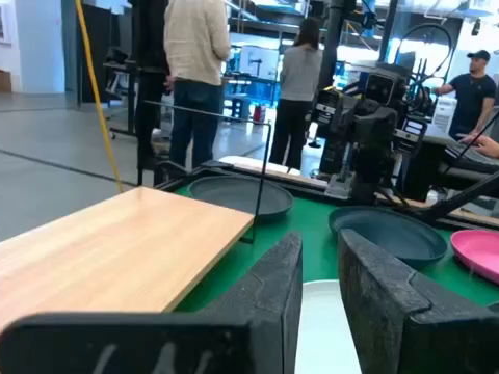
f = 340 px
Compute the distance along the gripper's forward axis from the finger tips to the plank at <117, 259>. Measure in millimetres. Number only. 219
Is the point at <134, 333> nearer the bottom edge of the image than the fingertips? Yep.
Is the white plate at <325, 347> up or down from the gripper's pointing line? down
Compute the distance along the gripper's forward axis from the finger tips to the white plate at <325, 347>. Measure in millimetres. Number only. 172
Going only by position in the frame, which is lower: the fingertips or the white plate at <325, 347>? The white plate at <325, 347>.
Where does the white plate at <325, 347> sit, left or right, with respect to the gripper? right
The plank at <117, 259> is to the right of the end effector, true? Nope.
